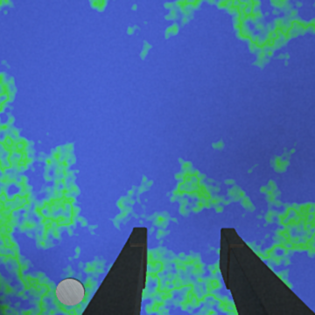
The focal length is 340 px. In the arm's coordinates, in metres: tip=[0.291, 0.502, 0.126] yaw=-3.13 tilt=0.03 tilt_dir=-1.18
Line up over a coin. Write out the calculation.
Coin: at (70, 291)
Spot straight below the gripper: (177, 202)
Gap right in the picture: about -0.068 m
Gap up in the picture: about -0.060 m
Picture right, in the arm's axes = (cos(yaw), sin(yaw)) = (cos(-3.13), sin(-3.13)) = (-1.000, -0.012)
Picture up, in the arm's axes = (-sin(yaw), cos(yaw)) = (0.012, -1.000)
Move = gap right * picture right + gap up * picture up = -0.068 * (-1.000, -0.012) + (-0.060) * (0.012, -1.000) = (0.067, 0.061) m
New position = tip + move = (0.291, 0.502) + (0.067, 0.061) = (0.358, 0.563) m
Distance to move = sqrt(0.067^2 + 0.061^2) = 0.091 m
Lined up before moving (within 0.02 m)? 0.091 >= 0.02, so no
